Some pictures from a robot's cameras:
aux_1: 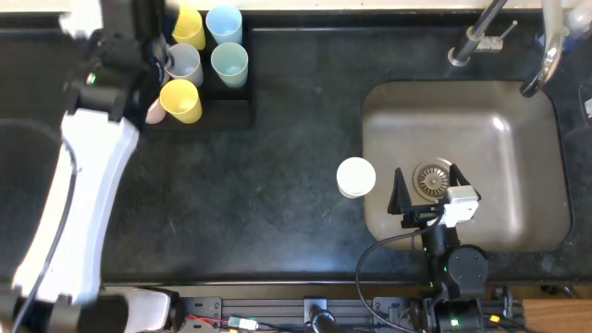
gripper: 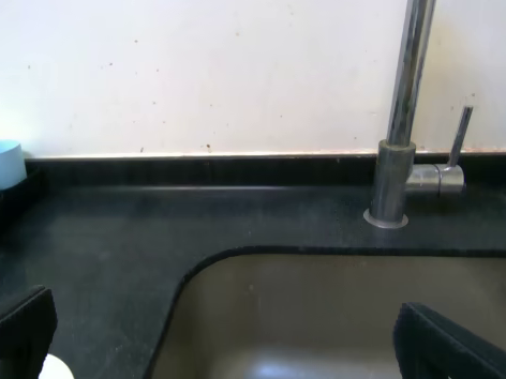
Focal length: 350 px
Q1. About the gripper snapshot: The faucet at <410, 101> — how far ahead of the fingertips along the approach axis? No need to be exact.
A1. 0.28 meters

